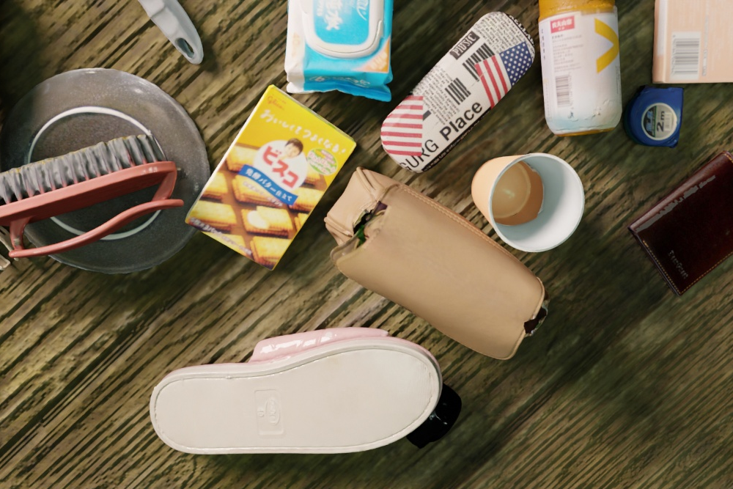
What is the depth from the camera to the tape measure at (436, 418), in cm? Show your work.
Opposite edges: (456, 392), (417, 447)
True span parallel to the image plane ≈ 6.5 cm
Span in the image = sqrt((456 - 417)^2 + (447 - 392)^2) = 67 px
Focal length ≈ 670 px
Depth = focal length * true span / span in the image = 670 * 6.5 / 67 = 65.0 cm
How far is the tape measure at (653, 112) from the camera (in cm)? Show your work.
Opposite edges: (653, 84), (653, 146)
True span parallel to the image plane ≈ 5.9 cm
Span in the image = 146 - 84 = 62 px
Depth = focal length * true span / span in the image = 670 * 5.9 / 62 = 63.8 cm
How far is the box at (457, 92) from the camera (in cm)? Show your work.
Opposite edges: (522, 25), (393, 160)
True span parallel to the image plane ≈ 16.7 cm
Span in the image = sqrt((522 - 393)^2 + (160 - 25)^2) = 187 px
Depth = focal length * true span / span in the image = 670 * 16.7 / 187 = 59.8 cm
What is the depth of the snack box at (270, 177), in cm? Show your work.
Opposite edges: (314, 112), (226, 246)
True span parallel to the image plane ≈ 14.1 cm
Span in the image = sqrt((314 - 226)^2 + (246 - 112)^2) = 160 px
Depth = focal length * true span / span in the image = 670 * 14.1 / 160 = 59.0 cm
